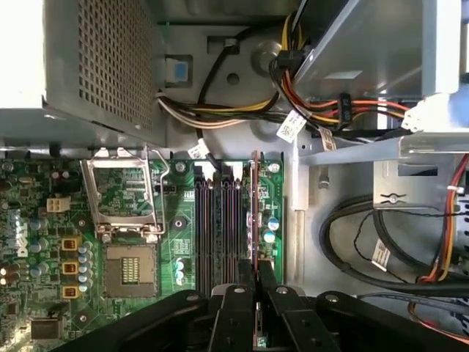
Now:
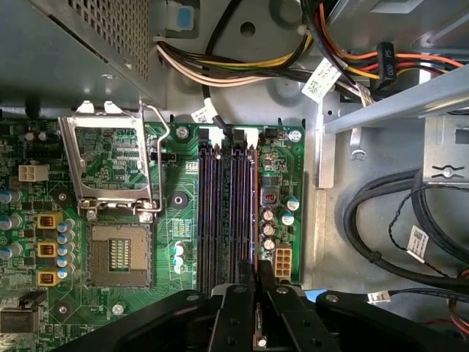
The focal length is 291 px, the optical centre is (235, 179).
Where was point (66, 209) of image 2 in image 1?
[85, 233]
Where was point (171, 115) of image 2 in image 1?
[171, 152]
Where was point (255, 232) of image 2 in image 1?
[243, 249]
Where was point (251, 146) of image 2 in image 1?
[237, 179]
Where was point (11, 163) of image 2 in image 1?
[39, 196]
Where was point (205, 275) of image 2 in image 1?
[202, 286]
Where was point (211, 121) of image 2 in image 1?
[204, 157]
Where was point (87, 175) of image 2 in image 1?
[102, 204]
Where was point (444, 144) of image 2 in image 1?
[389, 176]
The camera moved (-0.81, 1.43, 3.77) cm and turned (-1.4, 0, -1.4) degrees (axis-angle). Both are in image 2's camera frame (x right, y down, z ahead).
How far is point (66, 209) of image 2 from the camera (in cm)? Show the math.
In image 1: (85, 233)
Lens distortion: small
Without the rotation = (85, 233) rotated by (1.4, 0, 1.4) degrees = (84, 222)
Shift in x = 84 - 66 = 18 px
Pixels from centre = 84 - 235 = -151 px
Depth = (focal length * move right - pixels from centre * move ahead) / shift = (291 * (-0.81) - (-151) * 3.77) / 18 = (-235.71 - (-569.27)) / 18 = 333.56 / 18 = 18.5 cm
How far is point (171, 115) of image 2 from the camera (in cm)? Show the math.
In image 1: (171, 152)
Lens distortion: small
Without the rotation = (171, 152) rotated by (1.4, 0, 1.4) degrees = (172, 143)
Shift in y = 143 - 115 = 28 px
Pixels from centre = 143 - 179 = -36 px
Depth = (focal length * move down - pixels from centre * move ahead) / shift = (291 * 1.43 - (-36) * 3.77) / 28 = (416.13 - (-135.72)) / 28 = 551.85 / 28 = 19.7 cm
